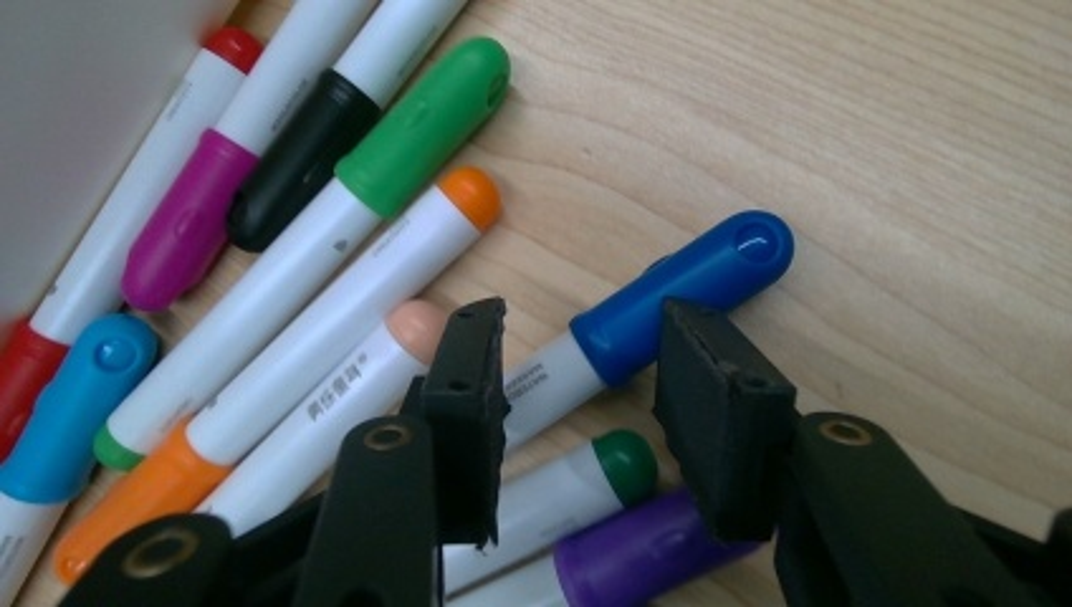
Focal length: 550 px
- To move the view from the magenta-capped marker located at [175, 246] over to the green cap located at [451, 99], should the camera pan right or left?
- Right.
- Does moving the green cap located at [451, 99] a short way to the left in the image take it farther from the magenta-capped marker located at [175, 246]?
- No.
